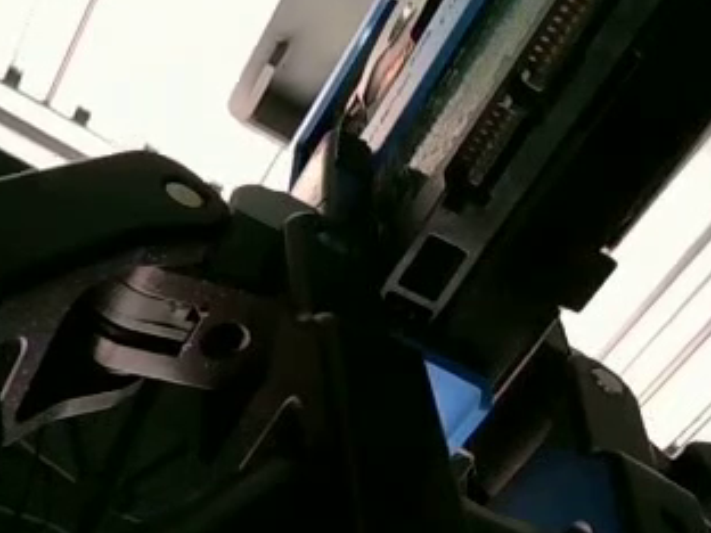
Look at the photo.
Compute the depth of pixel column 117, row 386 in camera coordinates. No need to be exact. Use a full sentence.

Measured from the camera, pixel column 117, row 386 is 11 cm away.

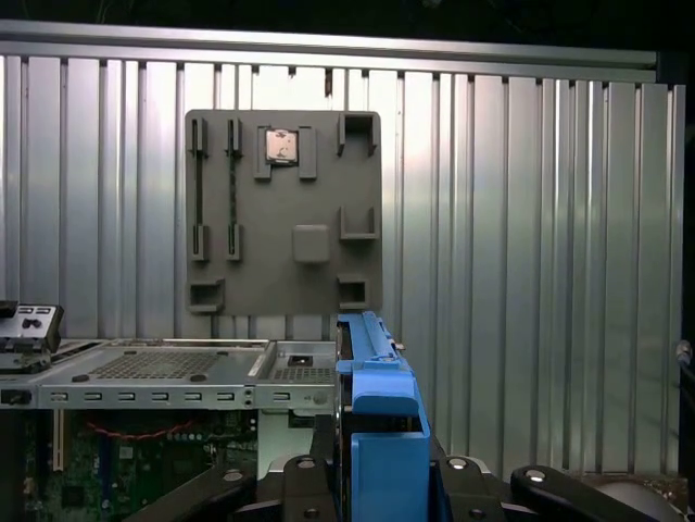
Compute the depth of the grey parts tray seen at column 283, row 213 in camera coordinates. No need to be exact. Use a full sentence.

Measured from the camera, the grey parts tray seen at column 283, row 213 is 45 cm away.

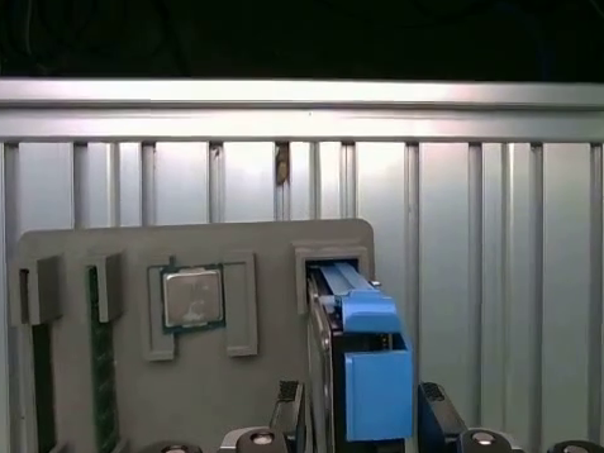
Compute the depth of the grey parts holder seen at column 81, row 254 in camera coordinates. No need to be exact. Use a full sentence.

Measured from the camera, the grey parts holder seen at column 81, row 254 is 30 cm away.

